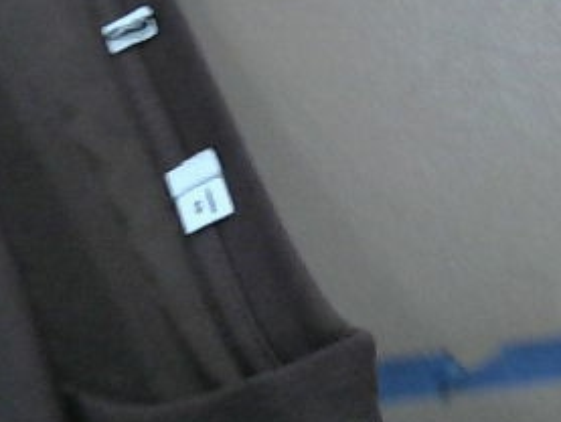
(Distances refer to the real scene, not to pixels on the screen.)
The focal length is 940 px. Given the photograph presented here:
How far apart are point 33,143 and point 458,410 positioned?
12.0 cm

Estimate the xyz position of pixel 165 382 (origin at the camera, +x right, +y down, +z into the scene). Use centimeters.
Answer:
(-2.5, 3.8, 20.6)

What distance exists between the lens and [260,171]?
0.232 metres

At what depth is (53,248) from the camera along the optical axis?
221 millimetres

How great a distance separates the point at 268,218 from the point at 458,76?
0.062 m

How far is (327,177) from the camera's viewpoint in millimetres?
229

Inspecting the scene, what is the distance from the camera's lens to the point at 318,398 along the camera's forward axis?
0.594 ft

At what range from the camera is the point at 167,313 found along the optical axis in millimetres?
212

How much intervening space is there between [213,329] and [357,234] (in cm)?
4.2

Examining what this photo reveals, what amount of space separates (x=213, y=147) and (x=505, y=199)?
0.070 meters

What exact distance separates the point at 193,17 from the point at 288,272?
0.264 feet

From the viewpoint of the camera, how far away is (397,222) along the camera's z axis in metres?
0.223

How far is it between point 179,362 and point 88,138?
0.198ft

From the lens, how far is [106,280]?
0.710 feet

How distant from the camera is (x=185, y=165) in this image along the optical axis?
22.1cm

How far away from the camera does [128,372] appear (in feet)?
0.682

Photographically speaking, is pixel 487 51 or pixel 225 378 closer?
pixel 225 378

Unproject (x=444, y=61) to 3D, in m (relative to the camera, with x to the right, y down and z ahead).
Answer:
(0.041, -0.037, 0.235)

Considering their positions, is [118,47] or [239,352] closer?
[239,352]

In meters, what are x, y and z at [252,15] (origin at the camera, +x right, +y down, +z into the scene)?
(-0.007, -0.052, 0.246)

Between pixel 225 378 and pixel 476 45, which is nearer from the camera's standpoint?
pixel 225 378
